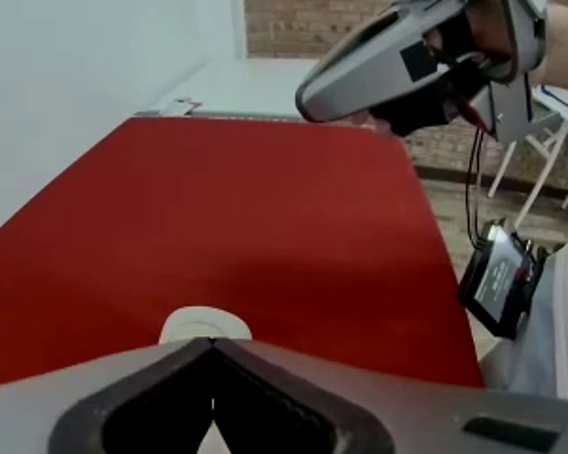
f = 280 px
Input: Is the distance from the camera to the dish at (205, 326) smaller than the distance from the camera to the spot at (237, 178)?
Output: yes
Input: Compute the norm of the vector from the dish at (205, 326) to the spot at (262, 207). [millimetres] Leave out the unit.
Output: 277
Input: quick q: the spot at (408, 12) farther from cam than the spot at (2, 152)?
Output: no
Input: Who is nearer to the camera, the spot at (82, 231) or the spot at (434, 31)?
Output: spot at (434, 31)
